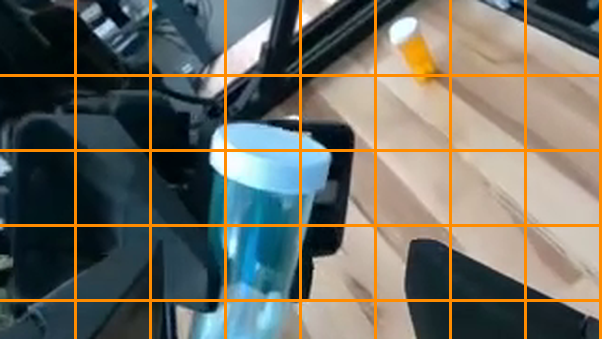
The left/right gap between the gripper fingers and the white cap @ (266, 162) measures 5 millimeters left.
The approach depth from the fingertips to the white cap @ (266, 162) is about 21 millimeters.
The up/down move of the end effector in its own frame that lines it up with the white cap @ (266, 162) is 13 millimeters up.
